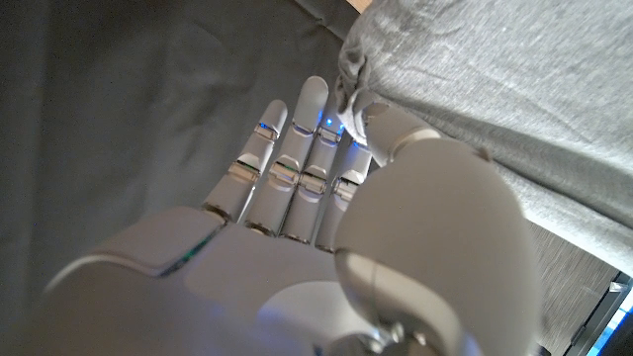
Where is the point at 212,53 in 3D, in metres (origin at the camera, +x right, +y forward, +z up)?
(-0.131, 0.287, 0.157)

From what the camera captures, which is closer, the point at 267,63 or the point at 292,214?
the point at 292,214

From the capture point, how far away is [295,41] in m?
0.331

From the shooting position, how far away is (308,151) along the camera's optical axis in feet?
0.405

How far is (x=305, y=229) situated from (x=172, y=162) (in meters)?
0.278

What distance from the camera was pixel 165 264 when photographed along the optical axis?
0.181 feet

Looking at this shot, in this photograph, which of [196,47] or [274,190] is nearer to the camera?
[274,190]

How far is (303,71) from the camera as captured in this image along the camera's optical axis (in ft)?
1.151

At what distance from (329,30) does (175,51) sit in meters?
0.226

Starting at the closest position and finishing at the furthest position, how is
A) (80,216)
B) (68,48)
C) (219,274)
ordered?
1. (219,274)
2. (68,48)
3. (80,216)

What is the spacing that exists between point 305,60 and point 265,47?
0.064m

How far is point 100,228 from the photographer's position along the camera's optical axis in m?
0.292

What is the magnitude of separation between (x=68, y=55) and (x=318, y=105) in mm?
294

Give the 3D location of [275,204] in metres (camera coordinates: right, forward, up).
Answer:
(-0.019, 0.110, -0.010)

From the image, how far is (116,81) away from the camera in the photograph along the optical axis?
254 millimetres

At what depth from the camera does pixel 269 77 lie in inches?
12.94

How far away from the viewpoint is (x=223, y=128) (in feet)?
1.052
